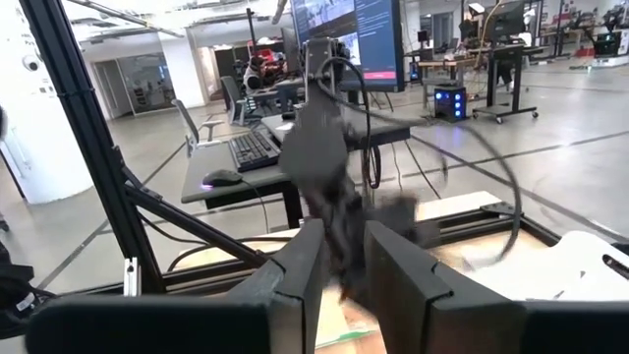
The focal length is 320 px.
[INFO] deeper of the spot at pixel (34, 237) and the spot at pixel (192, 174): The spot at pixel (34, 237)
[INFO] nearer to lens (the spot at pixel (531, 132) / the spot at pixel (157, 287)): The spot at pixel (157, 287)
[INFO] the spot at pixel (510, 120) or the spot at pixel (426, 111) farther away: The spot at pixel (426, 111)
[INFO] the spot at pixel (368, 333) distance from lens: 0.46 m
